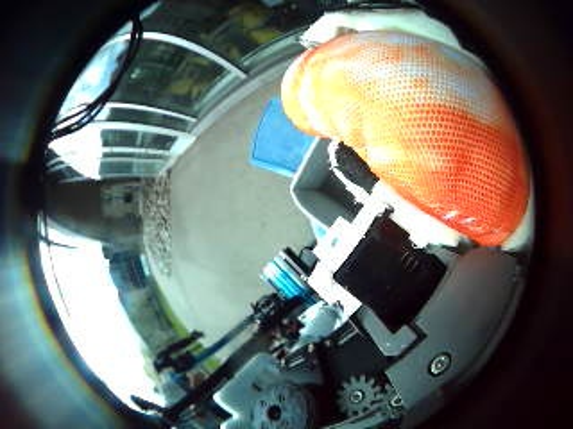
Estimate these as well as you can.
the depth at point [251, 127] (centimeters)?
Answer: From where the picture was taken, point [251, 127] is about 144.0 cm away.
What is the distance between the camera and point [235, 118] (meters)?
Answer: From the viewpoint of this photo, point [235, 118] is 1.567 m away.
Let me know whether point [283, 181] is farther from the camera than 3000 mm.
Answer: no
